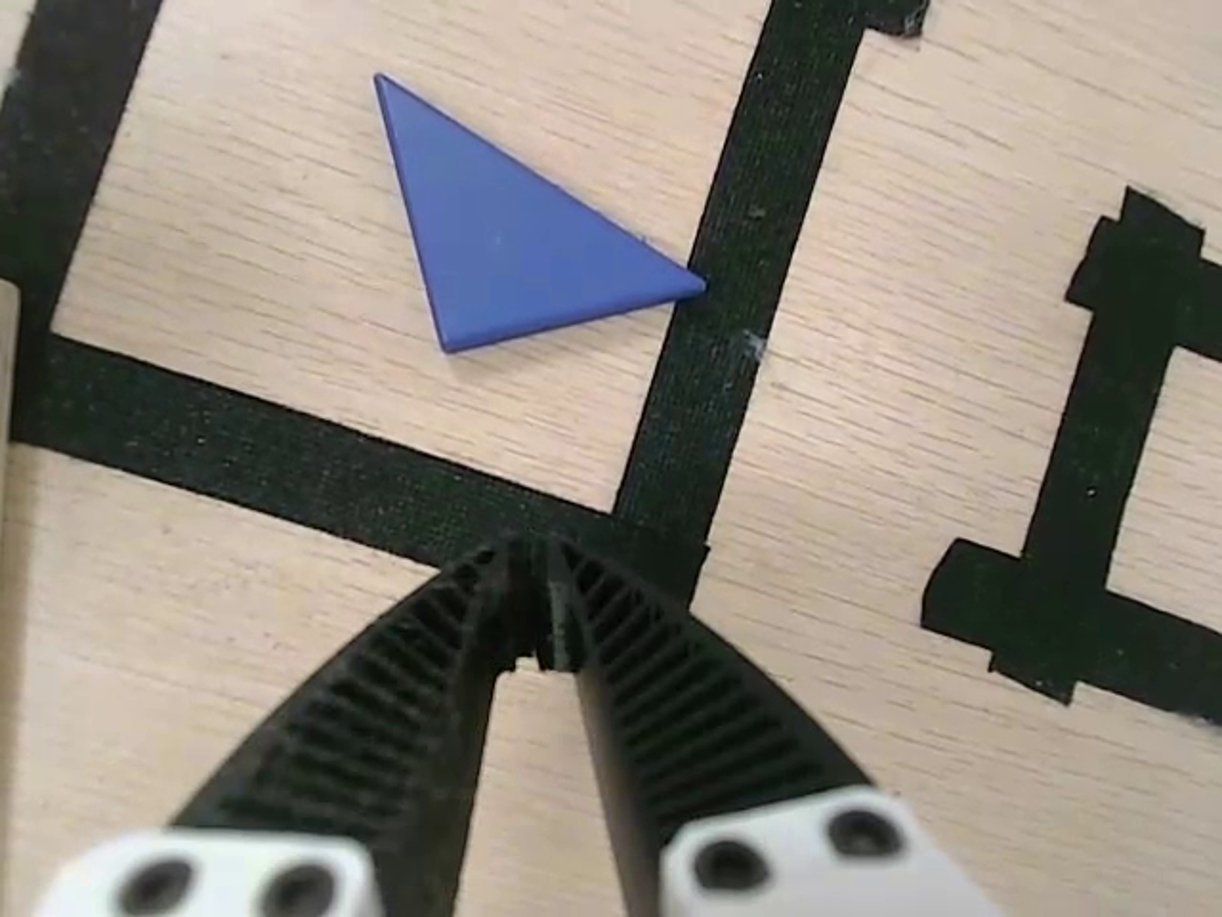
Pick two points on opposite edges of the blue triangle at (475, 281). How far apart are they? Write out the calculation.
Real size: about 3.3 cm
Edges: (439, 339), (543, 176)
Size in the image = sqrt((543 - 439)^2 + (339 - 176)^2) = 193 px
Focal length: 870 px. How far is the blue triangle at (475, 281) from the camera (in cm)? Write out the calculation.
Depth = focal length * real size / size in the image = 870 * 3.3 / 193 = 14.9 cm
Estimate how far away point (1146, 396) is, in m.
0.17
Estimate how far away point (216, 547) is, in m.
0.15
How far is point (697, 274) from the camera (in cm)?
16.0
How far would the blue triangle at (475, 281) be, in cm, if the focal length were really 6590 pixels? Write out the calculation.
Depth = focal length * real size / size in the image = 6590 * 3.3 / 193 = 112.7 cm
